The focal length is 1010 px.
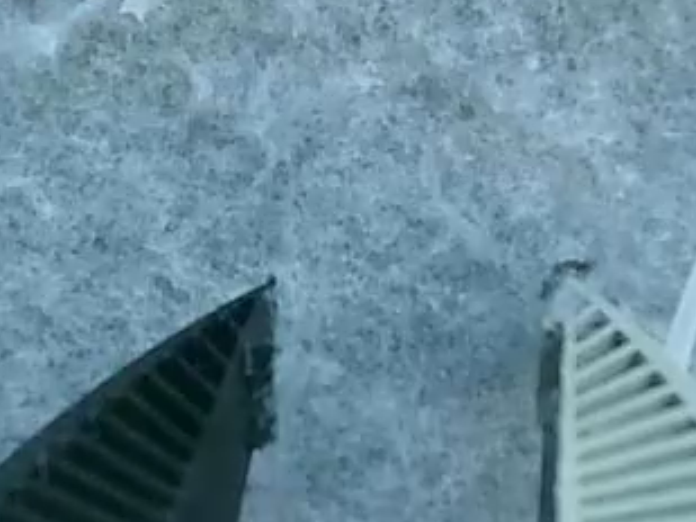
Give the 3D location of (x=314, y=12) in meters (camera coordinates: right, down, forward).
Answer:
(-0.004, -0.033, 0.133)

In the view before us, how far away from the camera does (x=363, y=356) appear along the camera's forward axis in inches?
5.33

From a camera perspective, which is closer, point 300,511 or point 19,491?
point 19,491

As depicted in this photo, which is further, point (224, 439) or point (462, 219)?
point (462, 219)

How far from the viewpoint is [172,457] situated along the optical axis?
10.3 centimetres

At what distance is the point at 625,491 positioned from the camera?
89 mm

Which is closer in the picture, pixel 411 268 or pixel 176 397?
pixel 176 397

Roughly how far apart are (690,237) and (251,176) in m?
0.057

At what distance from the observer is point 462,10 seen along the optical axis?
132 millimetres

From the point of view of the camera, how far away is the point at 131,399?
10.7 cm

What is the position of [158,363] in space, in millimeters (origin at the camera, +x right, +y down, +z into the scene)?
(-21, 11, 112)

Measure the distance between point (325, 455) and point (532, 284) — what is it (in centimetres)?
3.5

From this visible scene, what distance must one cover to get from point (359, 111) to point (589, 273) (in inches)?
1.43

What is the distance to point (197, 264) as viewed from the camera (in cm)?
13.6

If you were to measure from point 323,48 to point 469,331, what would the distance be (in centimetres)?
4.2

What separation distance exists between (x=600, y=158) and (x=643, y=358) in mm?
35

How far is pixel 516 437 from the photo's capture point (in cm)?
13.5

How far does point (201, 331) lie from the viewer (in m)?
0.118

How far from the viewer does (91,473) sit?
0.098m

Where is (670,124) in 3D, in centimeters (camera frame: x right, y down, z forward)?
(4.1, -1.8, 13.1)

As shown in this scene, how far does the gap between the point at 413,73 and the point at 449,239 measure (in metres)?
0.022
